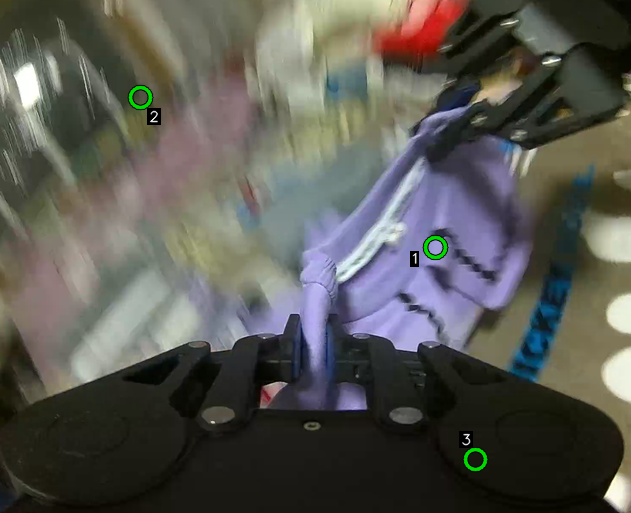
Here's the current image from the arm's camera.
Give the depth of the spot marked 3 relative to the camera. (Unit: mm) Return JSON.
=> {"answer_mm": 44}
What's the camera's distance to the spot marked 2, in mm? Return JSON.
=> {"answer_mm": 1097}
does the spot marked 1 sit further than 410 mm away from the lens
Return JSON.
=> {"answer": false}
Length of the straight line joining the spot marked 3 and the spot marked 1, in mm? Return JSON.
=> {"answer_mm": 181}
